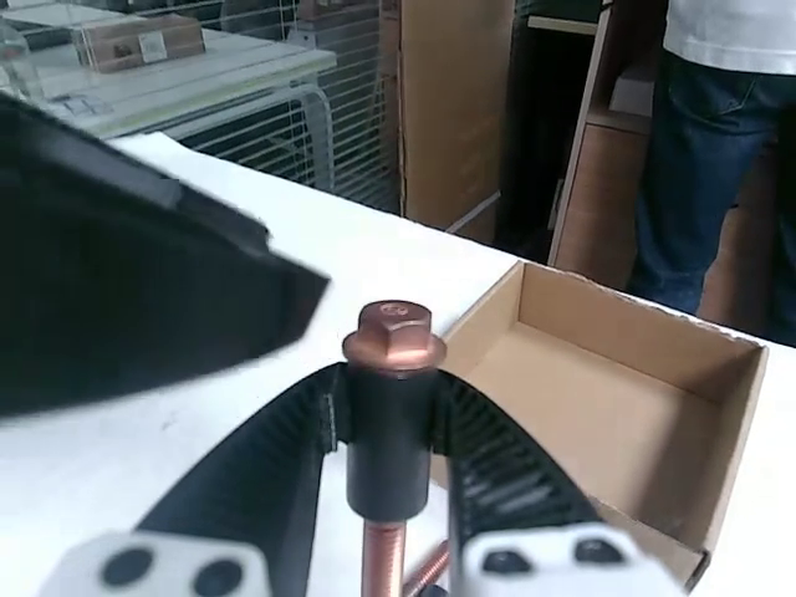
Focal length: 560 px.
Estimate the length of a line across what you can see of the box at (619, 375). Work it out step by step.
Real size ≈ 17.3 cm
Edge pixels: (505, 276), (735, 475)
Apparent size = √((735 - 505)² + (475 - 276)²) = 304 px
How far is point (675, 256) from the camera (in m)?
1.08
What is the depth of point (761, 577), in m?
0.27
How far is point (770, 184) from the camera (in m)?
1.07
